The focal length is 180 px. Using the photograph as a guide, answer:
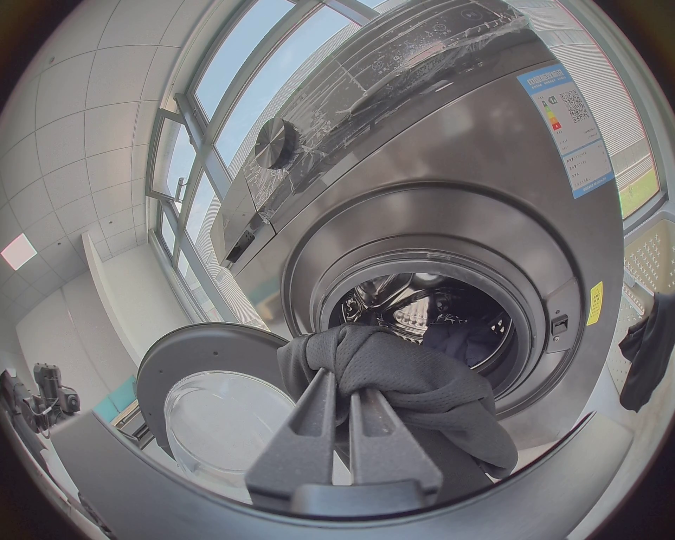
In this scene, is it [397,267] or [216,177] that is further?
[216,177]

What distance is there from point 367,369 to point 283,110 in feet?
0.830

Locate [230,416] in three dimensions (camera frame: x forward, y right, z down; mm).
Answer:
(223, -178, 245)

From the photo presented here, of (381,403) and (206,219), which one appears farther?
(206,219)

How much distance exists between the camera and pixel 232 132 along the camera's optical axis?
1.116 m

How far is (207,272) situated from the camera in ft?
7.238

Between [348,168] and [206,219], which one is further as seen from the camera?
[206,219]

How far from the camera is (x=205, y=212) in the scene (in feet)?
5.442

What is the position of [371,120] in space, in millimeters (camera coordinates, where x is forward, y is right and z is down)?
(128, 28, -128)

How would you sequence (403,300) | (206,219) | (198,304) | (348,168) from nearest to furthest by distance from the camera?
1. (348,168)
2. (403,300)
3. (206,219)
4. (198,304)

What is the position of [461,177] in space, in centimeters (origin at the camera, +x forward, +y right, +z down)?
(12.2, 10.1, -7.5)

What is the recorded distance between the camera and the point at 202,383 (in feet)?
0.813

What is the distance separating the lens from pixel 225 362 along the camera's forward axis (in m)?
0.268

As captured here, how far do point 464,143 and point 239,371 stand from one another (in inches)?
16.83

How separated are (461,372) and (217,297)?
2.769 metres

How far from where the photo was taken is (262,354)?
0.291 m

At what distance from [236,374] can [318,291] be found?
0.710ft

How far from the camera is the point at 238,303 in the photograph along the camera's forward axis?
2.021 meters

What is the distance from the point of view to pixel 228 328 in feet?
0.939

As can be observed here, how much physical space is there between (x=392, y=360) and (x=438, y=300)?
1.747 feet

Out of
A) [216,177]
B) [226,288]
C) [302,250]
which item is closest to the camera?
[302,250]

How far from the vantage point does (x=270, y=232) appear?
245mm

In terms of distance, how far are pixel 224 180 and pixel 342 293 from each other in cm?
159.7
